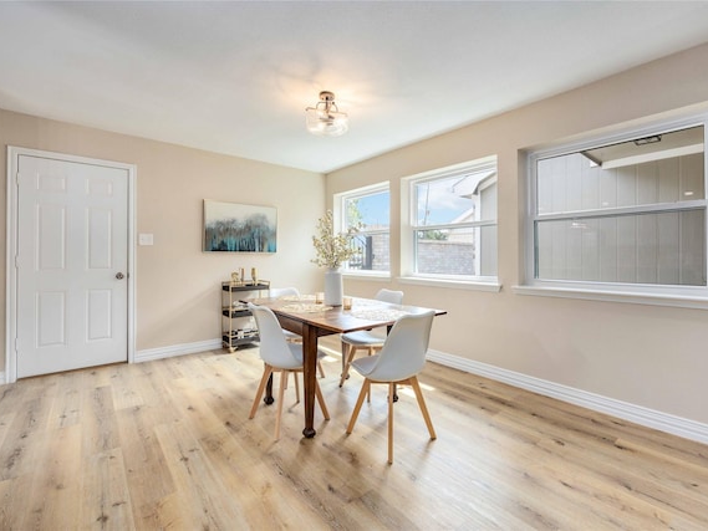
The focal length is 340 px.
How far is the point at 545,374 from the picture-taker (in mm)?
2725

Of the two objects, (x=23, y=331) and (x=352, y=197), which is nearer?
(x=23, y=331)

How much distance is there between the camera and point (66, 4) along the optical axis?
1.75 m

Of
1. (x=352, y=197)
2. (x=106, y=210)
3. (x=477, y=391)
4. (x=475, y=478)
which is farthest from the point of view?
(x=352, y=197)

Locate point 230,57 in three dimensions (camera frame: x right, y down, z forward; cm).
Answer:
(-78, -132, 217)

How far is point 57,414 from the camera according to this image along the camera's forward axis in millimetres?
2490

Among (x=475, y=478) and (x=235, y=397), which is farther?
(x=235, y=397)

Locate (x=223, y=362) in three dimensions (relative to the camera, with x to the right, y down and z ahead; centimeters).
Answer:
(-139, 104, 366)

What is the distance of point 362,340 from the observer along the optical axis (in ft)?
9.02

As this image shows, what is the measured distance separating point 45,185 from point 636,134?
16.4 feet

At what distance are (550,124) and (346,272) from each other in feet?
9.88

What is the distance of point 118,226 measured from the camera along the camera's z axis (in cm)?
359

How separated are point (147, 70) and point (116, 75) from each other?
0.88ft

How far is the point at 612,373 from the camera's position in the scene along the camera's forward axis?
7.81 feet

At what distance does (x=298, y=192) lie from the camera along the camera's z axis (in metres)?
4.91

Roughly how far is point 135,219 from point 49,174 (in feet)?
2.51

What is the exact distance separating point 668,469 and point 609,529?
0.73 metres

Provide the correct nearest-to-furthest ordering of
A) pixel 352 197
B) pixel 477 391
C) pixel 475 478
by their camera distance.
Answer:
pixel 475 478, pixel 477 391, pixel 352 197

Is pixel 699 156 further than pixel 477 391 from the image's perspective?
No

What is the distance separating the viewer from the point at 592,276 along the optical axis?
103 inches

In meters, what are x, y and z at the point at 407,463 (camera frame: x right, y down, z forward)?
(0.30, 1.09, 1.86)

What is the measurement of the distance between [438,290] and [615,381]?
165 cm

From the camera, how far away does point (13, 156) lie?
3077 mm
